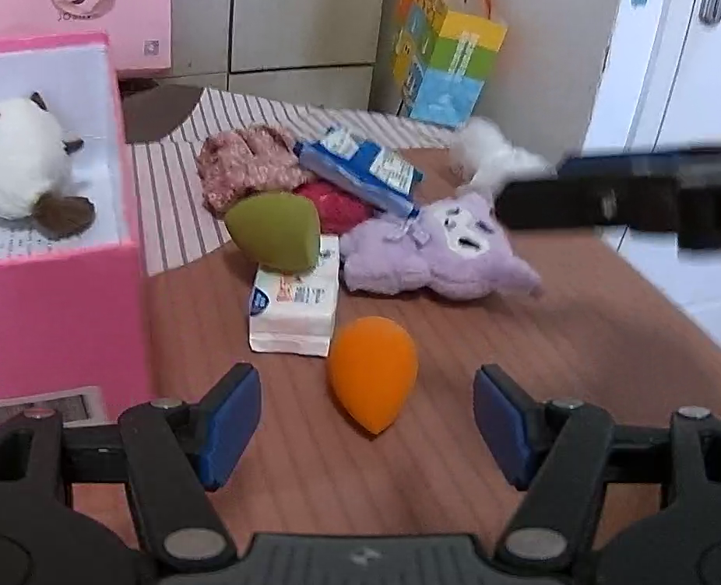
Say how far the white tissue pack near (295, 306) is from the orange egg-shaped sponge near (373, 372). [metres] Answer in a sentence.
The direct distance between the white tissue pack near (295, 306) and the orange egg-shaped sponge near (373, 372) works out to 0.062 metres.
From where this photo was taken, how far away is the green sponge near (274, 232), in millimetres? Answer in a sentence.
Measured from the camera, the green sponge near (274, 232) is 296 millimetres away.
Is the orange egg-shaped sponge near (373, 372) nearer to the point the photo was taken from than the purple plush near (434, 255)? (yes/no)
yes
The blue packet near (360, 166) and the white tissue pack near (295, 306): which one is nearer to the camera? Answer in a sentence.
From the camera's viewpoint, the closer of the blue packet near (360, 166) and the white tissue pack near (295, 306) is the white tissue pack.
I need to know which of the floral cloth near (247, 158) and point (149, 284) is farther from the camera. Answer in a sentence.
Of the floral cloth near (247, 158) and point (149, 284), the camera is farther from the floral cloth near (247, 158).
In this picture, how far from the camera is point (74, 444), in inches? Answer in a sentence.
The distance from the camera to point (74, 444) is 3.6 inches.
